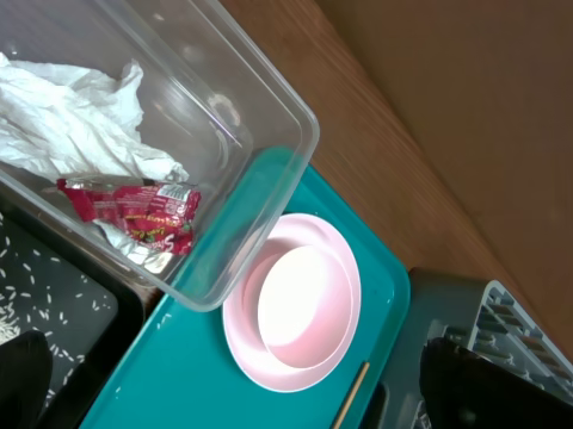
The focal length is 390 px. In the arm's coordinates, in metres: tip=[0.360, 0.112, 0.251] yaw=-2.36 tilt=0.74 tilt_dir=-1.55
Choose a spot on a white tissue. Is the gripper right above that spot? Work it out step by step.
White tissue: at (57, 114)
Spot straight below the gripper: (69, 270)
Gap right in the image ≈ -0.018 m
Gap up in the image ≈ 0.112 m
Image right, in the arm's axes = (cos(yaw), sin(yaw)) = (cos(-2.36), sin(-2.36)) = (-0.710, -0.704)
Image up, in the arm's axes = (-sin(yaw), cos(yaw)) = (0.704, -0.710)
Move = gap right · image right + gap up · image up = -0.018 · (-0.710, -0.704) + 0.112 · (0.704, -0.710) = (0.092, -0.067) m
Target = tip + move = (0.360, 0.112) + (0.092, -0.067) = (0.452, 0.045) m
Distance to move = √(0.092² + (-0.067)²) = 0.114 m
Lined up (within 0.02 m)? 0.114 ≥ 0.02, so no
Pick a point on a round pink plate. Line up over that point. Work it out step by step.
Round pink plate: at (301, 230)
Spot straight below the gripper: (69, 270)
Gap right in the image ≈ 0.232 m
Gap up in the image ≈ 0.037 m
Image right, in the arm's axes = (cos(yaw), sin(yaw)) = (cos(-2.36), sin(-2.36)) = (-0.710, -0.704)
Image up, in the arm's axes = (-sin(yaw), cos(yaw)) = (0.704, -0.710)
Move = gap right · image right + gap up · image up = 0.232 · (-0.710, -0.704) + 0.037 · (0.704, -0.710) = (-0.139, -0.190) m
Target = tip + move = (0.360, 0.112) + (-0.139, -0.190) = (0.221, -0.078) m
Distance to move = √((-0.139)² + (-0.190)²) = 0.235 m
Lined up to begin with (within 0.02 m)? 0.235 ≥ 0.02, so no
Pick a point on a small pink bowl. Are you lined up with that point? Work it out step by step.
Small pink bowl: at (306, 298)
Spot straight below the gripper: (69, 270)
Gap right in the image ≈ 0.248 m
Gap up in the image ≈ -0.039 m
Image right, in the arm's axes = (cos(yaw), sin(yaw)) = (cos(-2.36), sin(-2.36)) = (-0.710, -0.704)
Image up, in the arm's axes = (-sin(yaw), cos(yaw)) = (0.704, -0.710)
Move = gap right · image right + gap up · image up = 0.248 · (-0.710, -0.704) + (-0.039) · (0.704, -0.710) = (-0.204, -0.147) m
Target = tip + move = (0.360, 0.112) + (-0.204, -0.147) = (0.156, -0.035) m
Distance to move = √((-0.204)² + (-0.147)²) = 0.251 m
Lined up (within 0.02 m)? 0.251 ≥ 0.02, so no
